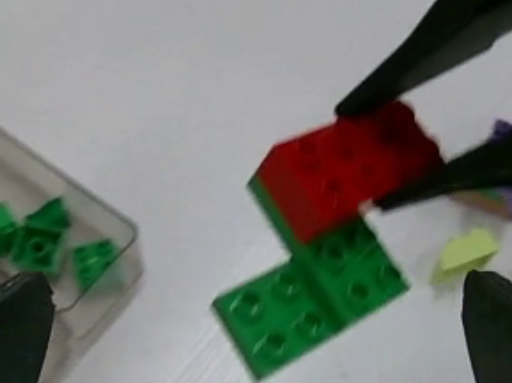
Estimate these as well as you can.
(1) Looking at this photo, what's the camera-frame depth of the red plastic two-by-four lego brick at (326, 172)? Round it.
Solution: ~23 cm.
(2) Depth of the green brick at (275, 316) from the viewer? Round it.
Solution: ~23 cm.
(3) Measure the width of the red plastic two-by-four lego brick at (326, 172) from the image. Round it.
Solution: ~3 cm.
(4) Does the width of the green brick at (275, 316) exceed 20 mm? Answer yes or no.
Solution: Yes.
